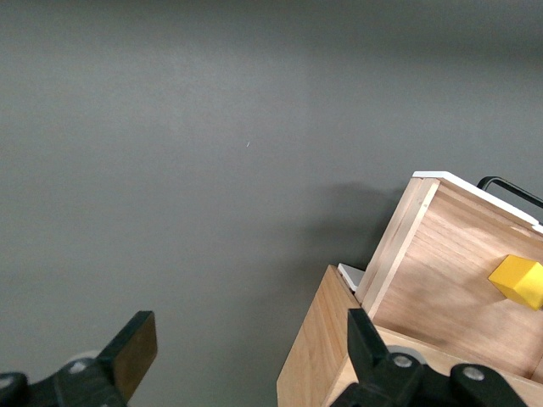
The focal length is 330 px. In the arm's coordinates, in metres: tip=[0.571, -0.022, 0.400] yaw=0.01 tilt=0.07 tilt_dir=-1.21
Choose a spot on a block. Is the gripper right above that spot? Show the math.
Block: pixel (517, 277)
Going straight down, the gripper lands at: (262, 207)
Gap right in the image ≈ 0.343 m
Gap up in the image ≈ -0.080 m
Image right, in the arm's axes = (cos(yaw), sin(yaw)) = (cos(0.01), sin(0.01)) = (1.000, 0.010)
Image up, in the arm's axes = (-sin(yaw), cos(yaw)) = (-0.010, 1.000)
Move = gap right × image right + gap up × image up = 0.343 × (1.000, 0.010) + (-0.080) × (-0.010, 1.000) = (0.344, -0.077) m
Goal = tip + move = (0.571, -0.022) + (0.344, -0.077) = (0.915, -0.099) m
Length of the move = √(0.344² + (-0.077)²) = 0.353 m
Lined up (within 0.02 m)? 0.353 ≥ 0.02, so no
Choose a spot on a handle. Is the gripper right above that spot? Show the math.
Handle: pixel (485, 182)
Going straight down, the gripper lands at: (262, 207)
Gap right in the image ≈ 0.299 m
Gap up in the image ≈ 0.048 m
Image right, in the arm's axes = (cos(yaw), sin(yaw)) = (cos(0.01), sin(0.01)) = (1.000, 0.010)
Image up, in the arm's axes = (-sin(yaw), cos(yaw)) = (-0.010, 1.000)
Move = gap right × image right + gap up × image up = 0.299 × (1.000, 0.010) + 0.048 × (-0.010, 1.000) = (0.299, 0.051) m
Goal = tip + move = (0.571, -0.022) + (0.299, 0.051) = (0.870, 0.029) m
Length of the move = √(0.299² + 0.051²) = 0.303 m
Lined up (within 0.02 m)? 0.303 ≥ 0.02, so no
